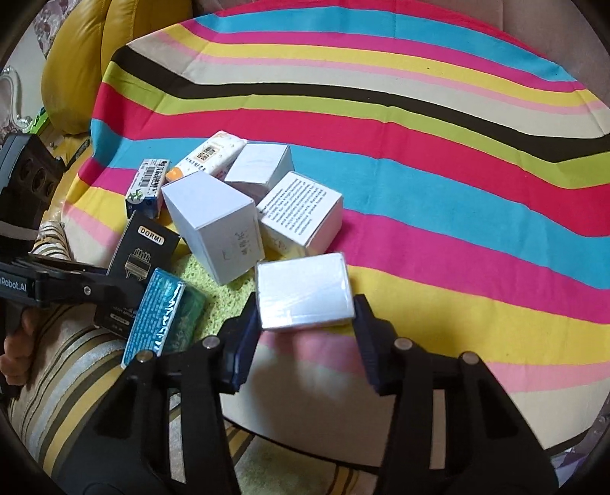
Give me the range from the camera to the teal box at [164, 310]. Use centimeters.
10.5
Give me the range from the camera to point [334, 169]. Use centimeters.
19.7
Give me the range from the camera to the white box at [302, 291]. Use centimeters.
10.6
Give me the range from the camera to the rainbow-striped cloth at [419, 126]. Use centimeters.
22.0
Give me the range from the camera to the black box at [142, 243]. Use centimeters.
12.7
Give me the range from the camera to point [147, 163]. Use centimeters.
19.2
